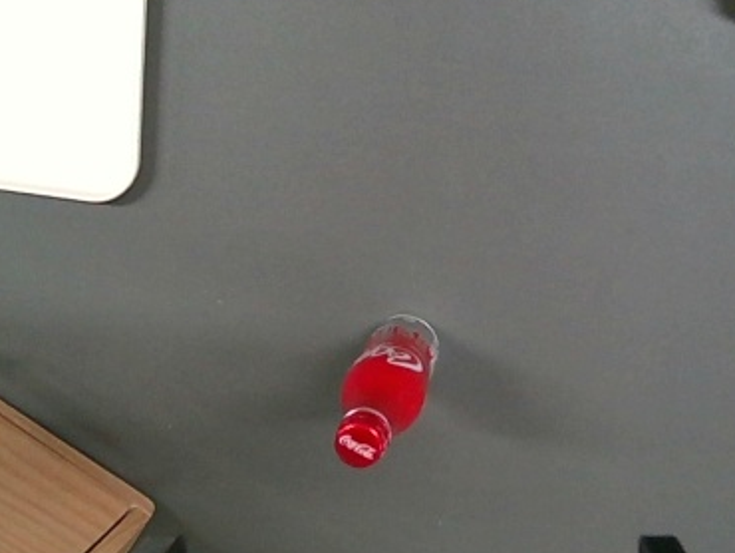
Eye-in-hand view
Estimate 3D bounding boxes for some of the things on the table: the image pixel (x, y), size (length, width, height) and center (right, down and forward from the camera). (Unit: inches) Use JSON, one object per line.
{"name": "red coca-cola bottle", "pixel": [384, 390], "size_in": [1.8, 1.7, 7.6], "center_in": [0.7, 2.4, 19.8]}

